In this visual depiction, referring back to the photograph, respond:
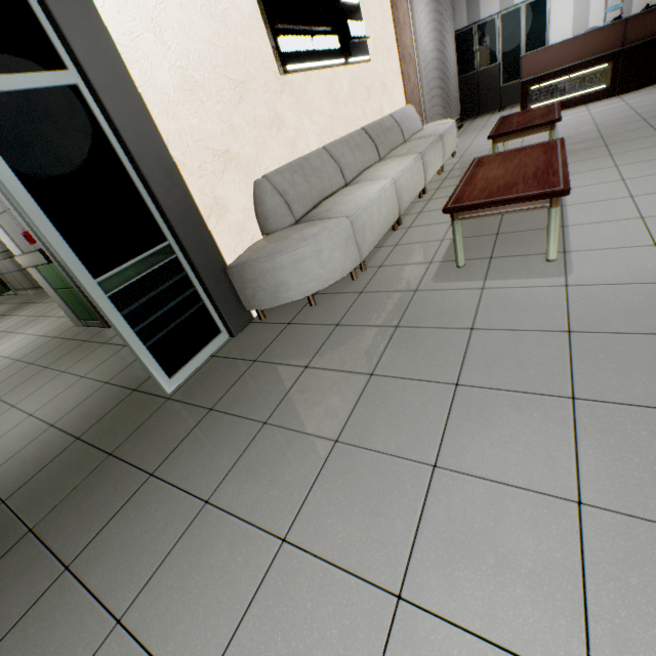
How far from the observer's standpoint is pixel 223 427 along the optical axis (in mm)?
2043

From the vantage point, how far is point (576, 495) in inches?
46.2

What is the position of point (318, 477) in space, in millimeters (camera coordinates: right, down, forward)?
(-46, 707, 1556)

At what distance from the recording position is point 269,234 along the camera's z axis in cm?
319

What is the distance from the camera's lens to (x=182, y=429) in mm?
2148

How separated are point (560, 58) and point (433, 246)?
6.41 metres

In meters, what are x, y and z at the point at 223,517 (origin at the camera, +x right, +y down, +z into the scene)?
(-0.49, 0.89, 1.54)

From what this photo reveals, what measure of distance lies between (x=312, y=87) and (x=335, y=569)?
463 centimetres

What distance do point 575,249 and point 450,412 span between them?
1817 millimetres

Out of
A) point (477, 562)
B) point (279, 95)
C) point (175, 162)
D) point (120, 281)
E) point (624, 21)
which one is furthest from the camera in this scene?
point (624, 21)

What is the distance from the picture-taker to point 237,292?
116 inches

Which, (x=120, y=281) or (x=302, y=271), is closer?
(x=120, y=281)

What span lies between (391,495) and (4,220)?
516 centimetres

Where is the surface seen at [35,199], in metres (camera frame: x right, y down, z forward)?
(-1.67, -0.74, 1.88)

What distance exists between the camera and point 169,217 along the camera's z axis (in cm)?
244

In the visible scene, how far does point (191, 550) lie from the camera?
145 cm

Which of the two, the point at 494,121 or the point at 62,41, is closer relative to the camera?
the point at 62,41

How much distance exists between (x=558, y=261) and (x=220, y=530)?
2743 millimetres

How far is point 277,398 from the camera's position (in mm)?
2119

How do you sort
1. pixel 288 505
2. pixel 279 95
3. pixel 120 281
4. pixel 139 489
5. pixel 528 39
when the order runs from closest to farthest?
pixel 288 505
pixel 139 489
pixel 120 281
pixel 279 95
pixel 528 39

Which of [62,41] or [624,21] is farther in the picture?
[624,21]

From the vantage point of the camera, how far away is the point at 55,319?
5.62 m

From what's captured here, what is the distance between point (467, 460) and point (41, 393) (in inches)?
157
